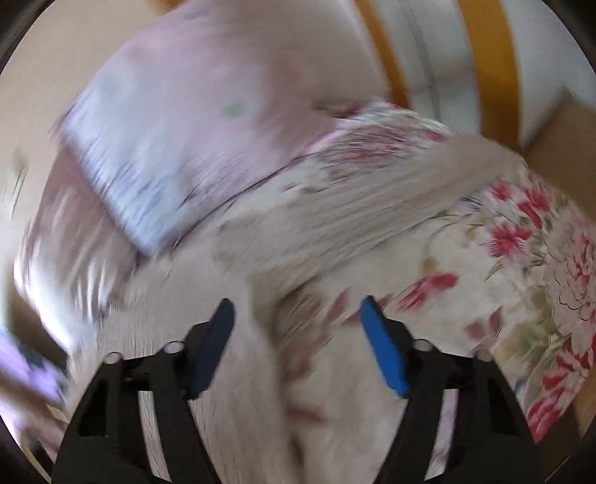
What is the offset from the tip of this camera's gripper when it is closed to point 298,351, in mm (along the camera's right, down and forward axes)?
(0, 44, 26)

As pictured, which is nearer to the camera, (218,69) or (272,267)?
(272,267)

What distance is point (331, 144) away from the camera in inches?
13.02

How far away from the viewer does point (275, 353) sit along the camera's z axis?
0.533ft

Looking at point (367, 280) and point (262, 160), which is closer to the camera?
point (367, 280)

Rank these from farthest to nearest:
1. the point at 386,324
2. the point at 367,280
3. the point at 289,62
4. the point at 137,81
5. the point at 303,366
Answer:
1. the point at 289,62
2. the point at 137,81
3. the point at 367,280
4. the point at 303,366
5. the point at 386,324

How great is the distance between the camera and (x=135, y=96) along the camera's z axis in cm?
23.5

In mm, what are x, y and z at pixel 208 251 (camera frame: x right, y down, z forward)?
(-125, 14, 304)

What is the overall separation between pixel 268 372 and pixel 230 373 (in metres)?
0.038

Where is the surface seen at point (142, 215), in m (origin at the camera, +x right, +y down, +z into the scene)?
(-0.273, -0.046, 0.337)

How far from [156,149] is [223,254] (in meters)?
0.200

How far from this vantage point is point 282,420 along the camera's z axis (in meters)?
0.123

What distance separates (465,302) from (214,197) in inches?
14.57

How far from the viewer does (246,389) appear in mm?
151

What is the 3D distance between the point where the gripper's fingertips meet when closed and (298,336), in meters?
0.049

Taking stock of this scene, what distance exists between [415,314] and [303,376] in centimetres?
8.8

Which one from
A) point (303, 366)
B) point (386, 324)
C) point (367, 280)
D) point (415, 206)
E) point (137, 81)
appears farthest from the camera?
point (137, 81)

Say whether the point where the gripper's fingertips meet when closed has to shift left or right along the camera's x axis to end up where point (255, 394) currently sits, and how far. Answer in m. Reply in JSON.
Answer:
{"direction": "left", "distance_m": 0.034}

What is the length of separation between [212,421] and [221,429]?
0.50 inches

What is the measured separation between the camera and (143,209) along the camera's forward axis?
33.2cm

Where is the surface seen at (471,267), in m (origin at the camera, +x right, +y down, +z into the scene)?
(0.124, 0.018, 0.129)

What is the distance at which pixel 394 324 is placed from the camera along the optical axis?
8.5 centimetres

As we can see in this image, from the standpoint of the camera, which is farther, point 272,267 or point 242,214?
point 242,214

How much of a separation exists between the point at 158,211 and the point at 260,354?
12.10 inches

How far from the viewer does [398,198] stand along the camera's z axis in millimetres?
204

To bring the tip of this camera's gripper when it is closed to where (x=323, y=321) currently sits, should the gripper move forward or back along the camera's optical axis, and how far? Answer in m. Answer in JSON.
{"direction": "forward", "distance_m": 0.033}

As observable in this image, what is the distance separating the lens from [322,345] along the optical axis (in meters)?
0.150
